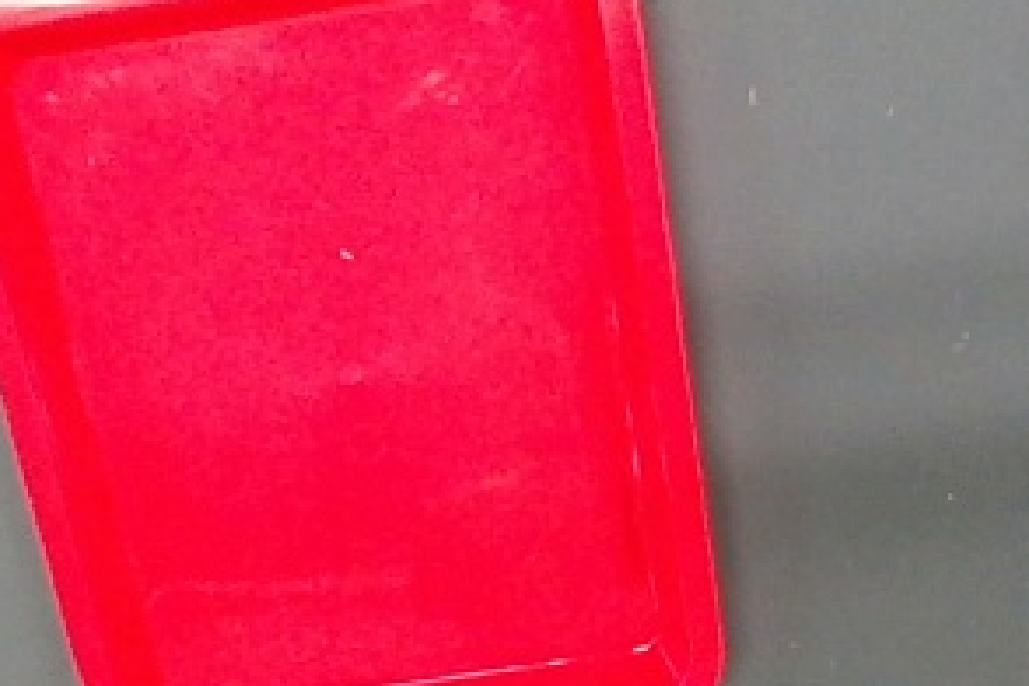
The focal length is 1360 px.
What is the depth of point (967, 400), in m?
0.55
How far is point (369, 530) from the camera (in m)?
0.57
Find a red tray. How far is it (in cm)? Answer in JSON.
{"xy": [306, 211], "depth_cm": 53.0}
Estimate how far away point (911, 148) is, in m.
0.53
